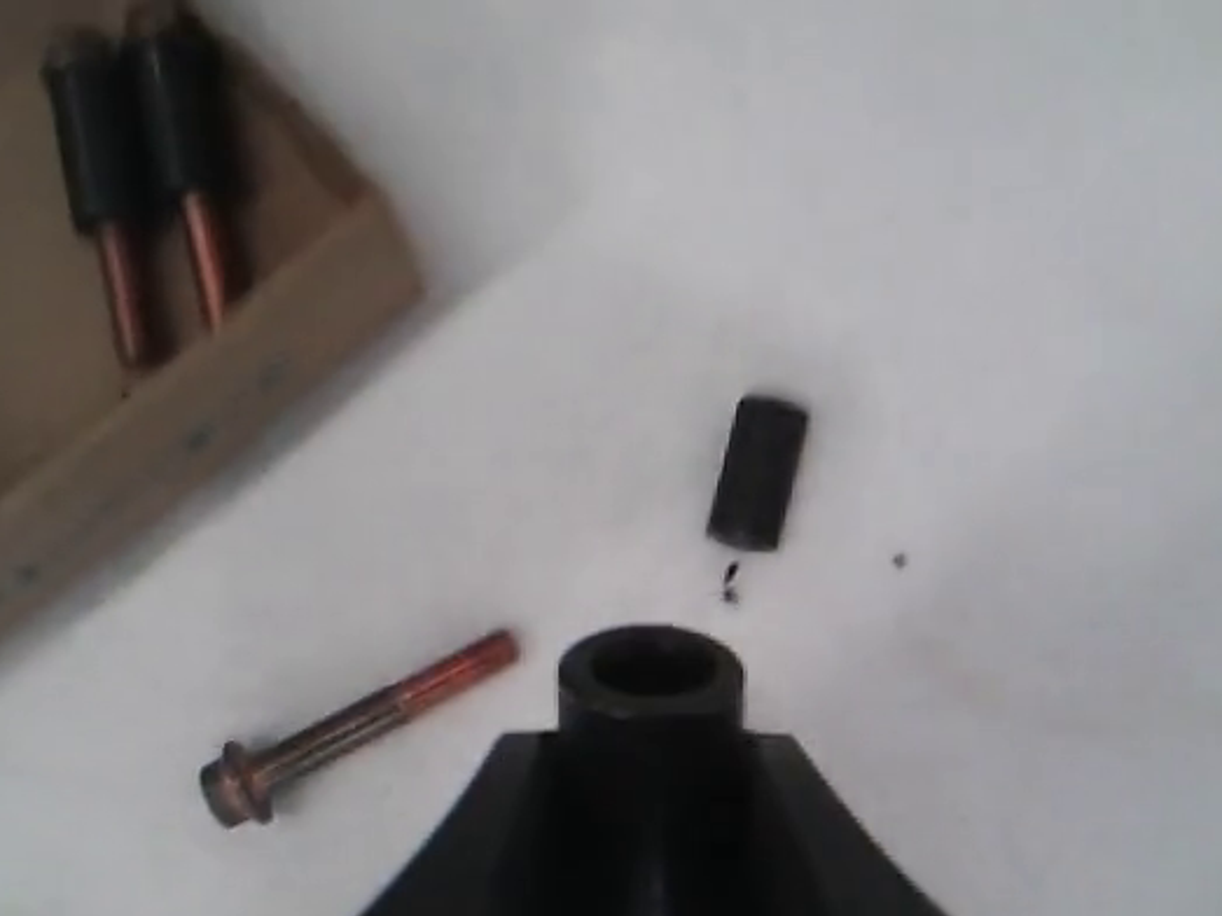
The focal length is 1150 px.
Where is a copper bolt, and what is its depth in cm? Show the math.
Location: (239, 783)
Endpoints: (206, 800), (469, 690)
Span in pixels = √((469 - 206)² + (800 - 690)²) = 285 px
Physical span ≈ 6.8 cm
Distance from the camera = focal length × physical span / span in pixels = 1150 × 6.8 / 285 = 27.4 cm
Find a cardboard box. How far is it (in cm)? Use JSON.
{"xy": [31, 391], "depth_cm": 29.3}
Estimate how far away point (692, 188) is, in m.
0.355
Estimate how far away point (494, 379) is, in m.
0.336
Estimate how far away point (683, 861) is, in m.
0.105
